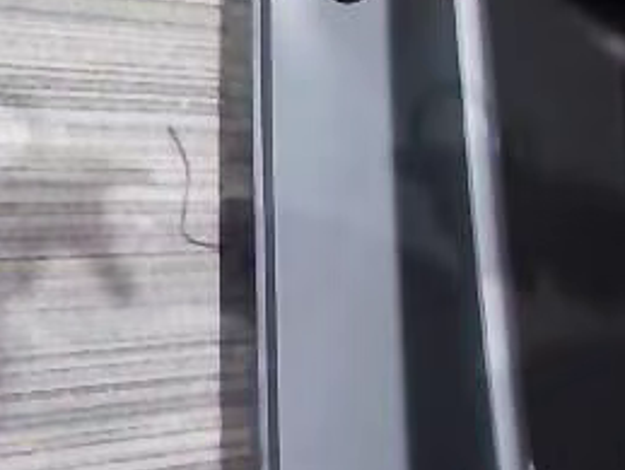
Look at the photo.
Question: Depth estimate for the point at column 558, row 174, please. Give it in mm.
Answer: approximately 591 millimeters

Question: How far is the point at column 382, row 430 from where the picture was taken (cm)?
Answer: approximately 53.4 centimeters

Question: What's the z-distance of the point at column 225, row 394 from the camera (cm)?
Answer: approximately 64.0 centimeters

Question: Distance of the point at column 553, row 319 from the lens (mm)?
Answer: approximately 587 millimeters

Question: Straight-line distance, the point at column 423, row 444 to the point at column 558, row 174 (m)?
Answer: approximately 0.237 meters

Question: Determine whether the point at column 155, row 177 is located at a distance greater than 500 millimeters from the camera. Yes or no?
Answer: yes

